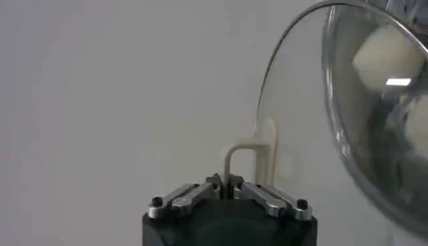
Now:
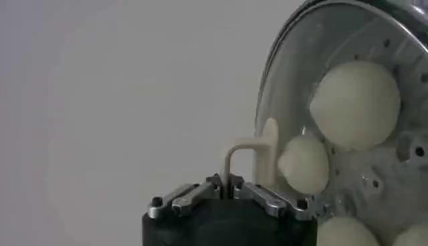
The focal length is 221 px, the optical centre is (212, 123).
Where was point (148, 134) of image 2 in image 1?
[205, 79]
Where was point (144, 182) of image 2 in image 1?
[201, 129]
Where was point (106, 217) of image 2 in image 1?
[168, 164]
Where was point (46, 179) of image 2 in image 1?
[116, 126]
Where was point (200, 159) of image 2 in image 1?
[256, 103]
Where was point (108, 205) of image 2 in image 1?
[169, 152]
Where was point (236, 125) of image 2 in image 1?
[294, 65]
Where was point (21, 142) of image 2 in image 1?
[95, 92]
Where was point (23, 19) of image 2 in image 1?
out of view
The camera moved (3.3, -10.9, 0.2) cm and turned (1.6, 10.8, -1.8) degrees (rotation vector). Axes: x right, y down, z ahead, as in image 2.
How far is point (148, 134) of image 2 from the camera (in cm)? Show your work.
Match in image 1: (205, 79)
Lens distortion: small
Corrected for the turn = (205, 79) rotated by (-1.6, -10.8, 1.8) degrees = (164, 84)
Disparity in y = 84 − 134 = -50 px
Pixels from centre = 84 − 123 = -39 px
Depth = (focal length × move down − pixels from centre × move ahead) / disparity = (221 × (-10.9) − (-39) × 0.2) / (-50) = (-2408.9 − (-7.8)) / (-50) = -2401.1 / (-50) = 48.0 cm
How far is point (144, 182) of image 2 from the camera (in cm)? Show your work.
Match in image 1: (201, 129)
Lens distortion: small
Corrected for the turn = (201, 129) rotated by (-1.6, -10.8, 1.8) degrees = (158, 134)
Disparity in y = 134 − 182 = -48 px
Pixels from centre = 134 − 123 = 11 px
Depth = (focal length × move down − pixels from centre × move ahead) / disparity = (221 × (-10.9) − 11 × 0.2) / (-48) = (-2408.9 − 2.2) / (-48) = -2411.1 / (-48) = 50.2 cm
